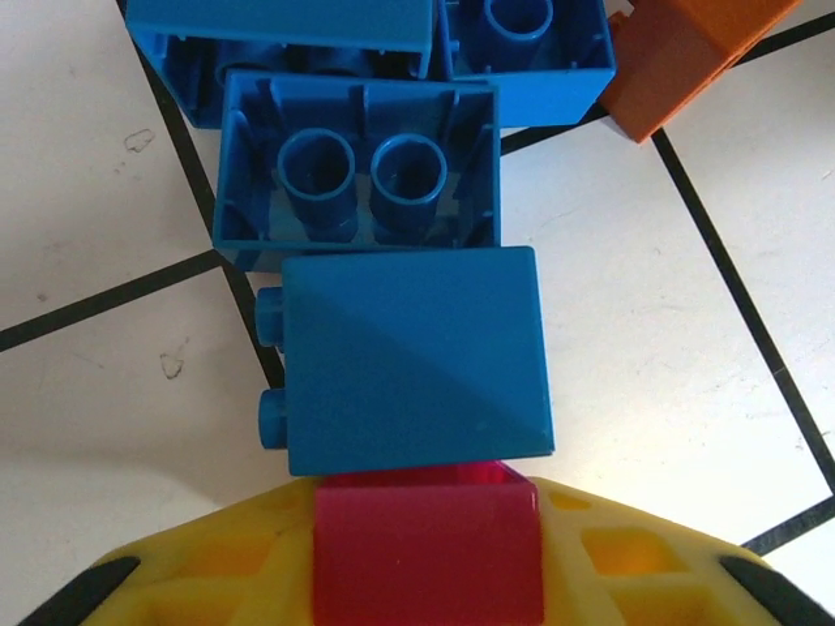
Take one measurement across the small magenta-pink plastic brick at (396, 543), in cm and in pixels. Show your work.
Real span ≈ 3.2 cm
Edge pixels: (315, 543), (542, 543)
Span in pixels = 542 - 315 = 227 px
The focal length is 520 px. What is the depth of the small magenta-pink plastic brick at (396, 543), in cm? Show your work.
Distance from the camera = focal length * real span / span in pixels = 520 * 3.2 / 227 = 7.3 cm
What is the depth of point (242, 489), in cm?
10.0
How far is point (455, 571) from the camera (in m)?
0.07
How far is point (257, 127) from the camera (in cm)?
9.6
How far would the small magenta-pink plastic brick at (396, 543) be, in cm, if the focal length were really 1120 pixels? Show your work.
Distance from the camera = focal length * real span / span in pixels = 1120 * 3.2 / 227 = 15.8 cm
